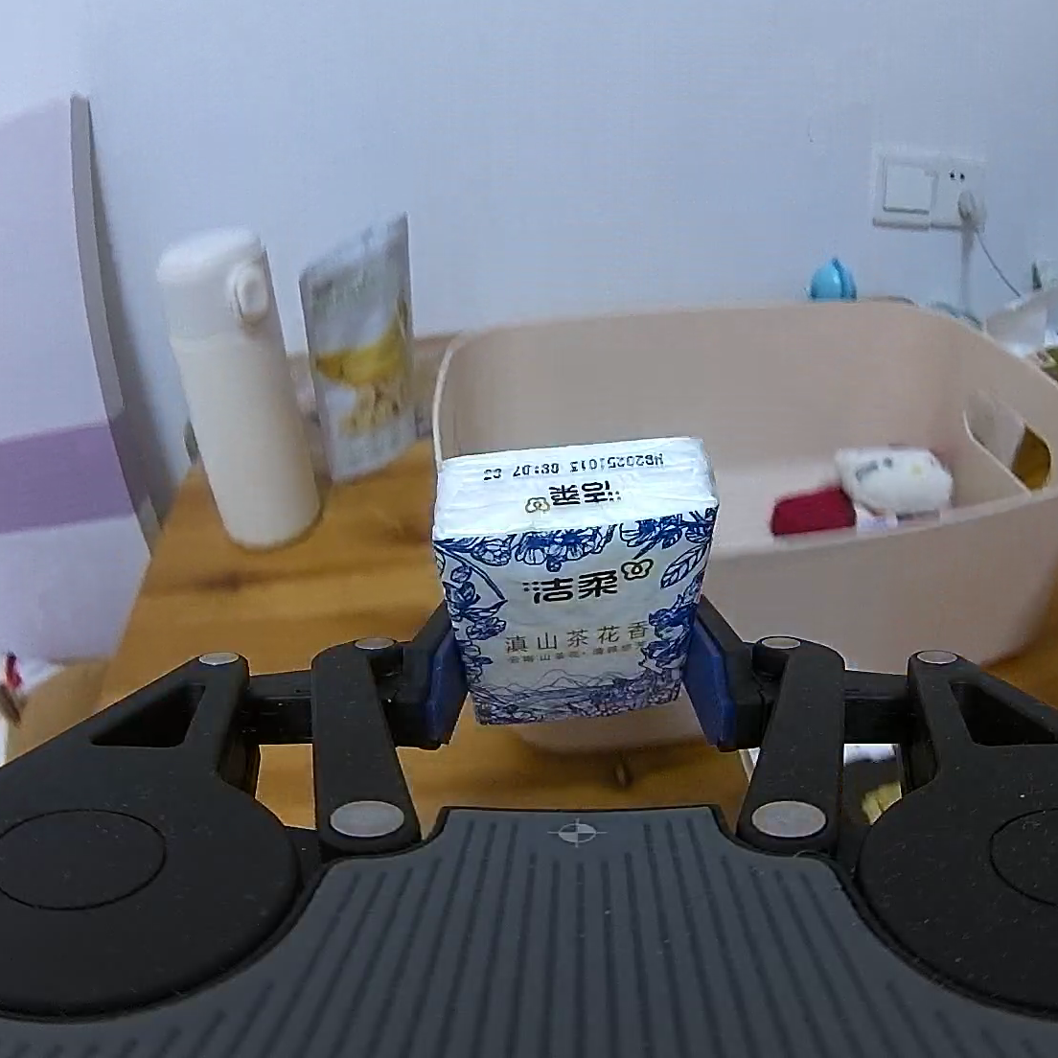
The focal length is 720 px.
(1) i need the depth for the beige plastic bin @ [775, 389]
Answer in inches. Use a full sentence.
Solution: From where the picture was taken, the beige plastic bin @ [775, 389] is about 16.6 inches away.
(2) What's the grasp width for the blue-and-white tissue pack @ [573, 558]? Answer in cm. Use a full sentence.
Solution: The breadth of the blue-and-white tissue pack @ [573, 558] is about 4.3 centimetres.
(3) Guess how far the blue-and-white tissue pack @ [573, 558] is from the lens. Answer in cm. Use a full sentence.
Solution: Measured from the camera, the blue-and-white tissue pack @ [573, 558] is 11.1 centimetres away.
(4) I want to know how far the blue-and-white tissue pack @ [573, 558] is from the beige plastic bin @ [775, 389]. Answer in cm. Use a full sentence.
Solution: The real-world distance between the blue-and-white tissue pack @ [573, 558] and the beige plastic bin @ [775, 389] is approximately 33.7 centimetres.
